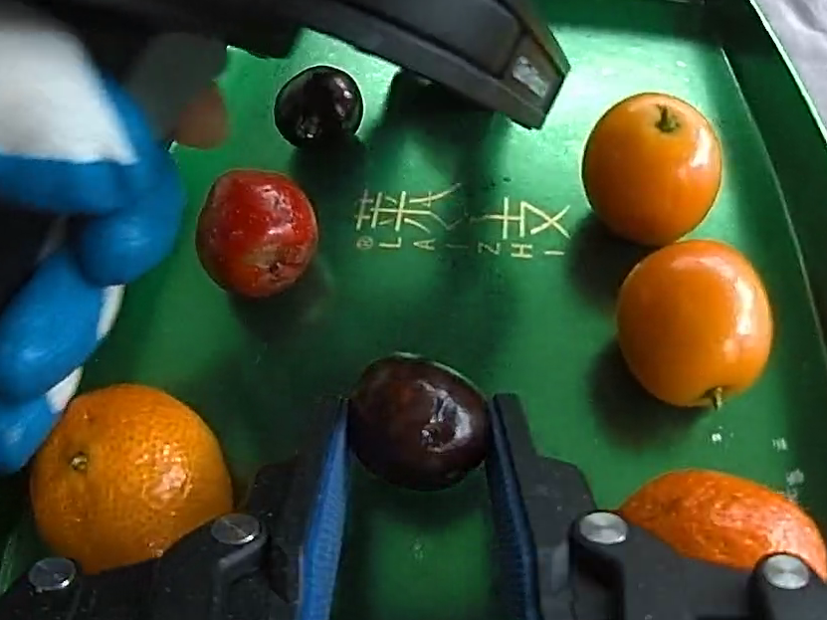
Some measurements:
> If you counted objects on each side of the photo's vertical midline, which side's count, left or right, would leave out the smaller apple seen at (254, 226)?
right
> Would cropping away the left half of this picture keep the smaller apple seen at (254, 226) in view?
no
